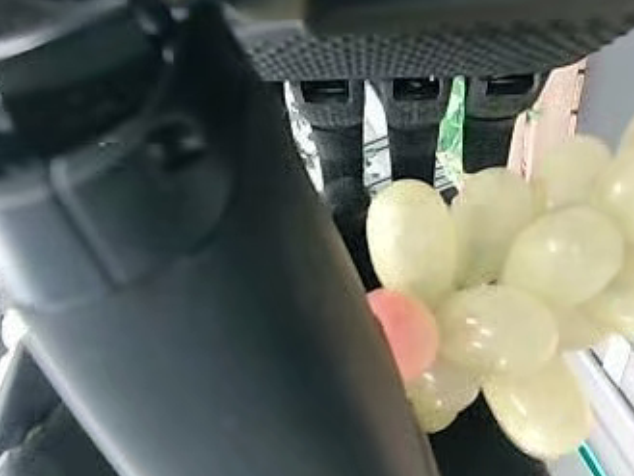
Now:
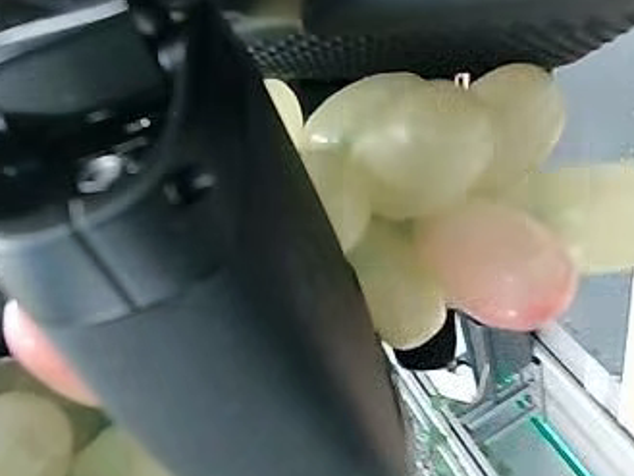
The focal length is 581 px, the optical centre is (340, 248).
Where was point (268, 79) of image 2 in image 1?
out of view
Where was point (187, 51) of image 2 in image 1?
on the gripper
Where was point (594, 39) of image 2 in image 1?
on the gripper
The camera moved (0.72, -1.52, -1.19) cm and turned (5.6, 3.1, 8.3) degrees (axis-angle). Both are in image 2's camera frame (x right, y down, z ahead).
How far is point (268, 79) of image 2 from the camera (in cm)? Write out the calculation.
Same point in image 1: out of view, so can't triangulate
Depth: about 10.9 cm
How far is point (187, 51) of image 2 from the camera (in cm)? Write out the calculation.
Same point in image 1: it moves with the camera, so can't triangulate
Depth: about 5.4 cm
